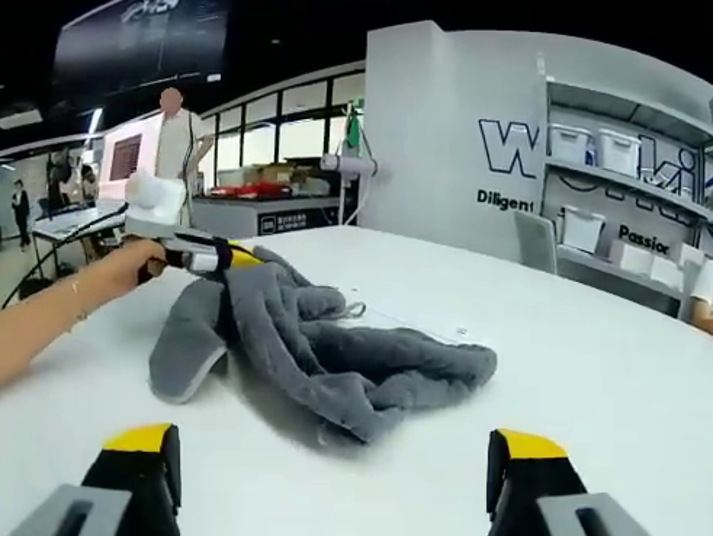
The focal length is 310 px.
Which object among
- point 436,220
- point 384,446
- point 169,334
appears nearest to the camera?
point 384,446

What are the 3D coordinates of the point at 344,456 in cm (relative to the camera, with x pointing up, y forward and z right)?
(-14.1, 19.8, -0.7)

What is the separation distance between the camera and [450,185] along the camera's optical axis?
2.523 meters

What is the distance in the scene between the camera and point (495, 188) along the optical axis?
7.630 ft

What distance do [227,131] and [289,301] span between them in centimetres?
562.4

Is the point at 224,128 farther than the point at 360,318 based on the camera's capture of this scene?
Yes

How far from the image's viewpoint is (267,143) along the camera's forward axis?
168.36 inches

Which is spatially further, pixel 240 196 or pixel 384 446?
pixel 240 196

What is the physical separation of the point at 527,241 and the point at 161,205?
4.838ft

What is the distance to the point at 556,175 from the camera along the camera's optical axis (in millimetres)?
1972

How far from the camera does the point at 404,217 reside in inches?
109.28

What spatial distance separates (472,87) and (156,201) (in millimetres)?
2718

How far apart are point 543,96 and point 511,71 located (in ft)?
2.647

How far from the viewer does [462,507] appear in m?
0.152

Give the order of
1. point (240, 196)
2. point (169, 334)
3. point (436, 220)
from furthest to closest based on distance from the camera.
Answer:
point (436, 220) → point (240, 196) → point (169, 334)

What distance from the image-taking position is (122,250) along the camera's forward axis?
0.270m

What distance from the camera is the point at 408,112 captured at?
253.6cm

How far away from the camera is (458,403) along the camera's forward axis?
26.6 centimetres

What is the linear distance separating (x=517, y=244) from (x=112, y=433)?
2651 millimetres

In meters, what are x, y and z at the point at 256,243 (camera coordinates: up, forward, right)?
(0.074, 0.853, -0.289)

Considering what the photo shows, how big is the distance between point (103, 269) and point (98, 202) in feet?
2.159

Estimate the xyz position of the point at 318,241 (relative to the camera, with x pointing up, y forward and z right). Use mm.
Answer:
(79, 922, -114)

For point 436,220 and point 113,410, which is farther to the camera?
point 436,220
